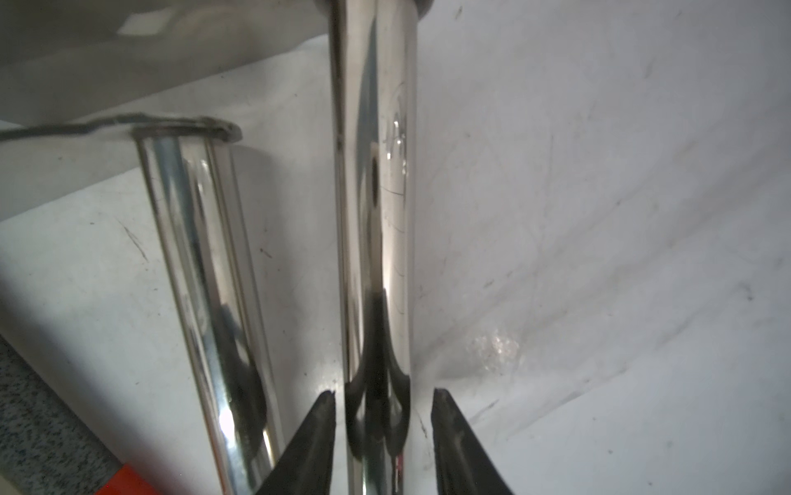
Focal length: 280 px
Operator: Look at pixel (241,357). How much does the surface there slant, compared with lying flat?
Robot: 32°
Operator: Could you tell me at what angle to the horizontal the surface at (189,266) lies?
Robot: 7°
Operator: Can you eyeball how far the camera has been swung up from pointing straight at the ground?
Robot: 12°
